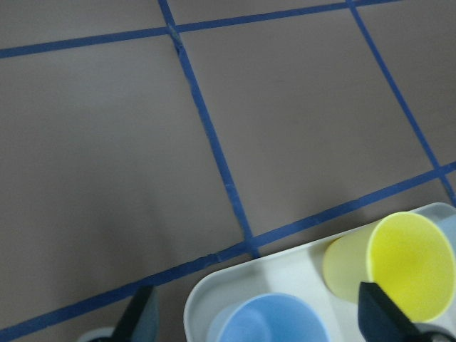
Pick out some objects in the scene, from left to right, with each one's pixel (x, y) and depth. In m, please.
- white tray: [296, 271], 0.295 m
- yellow cup: [405, 254], 0.272 m

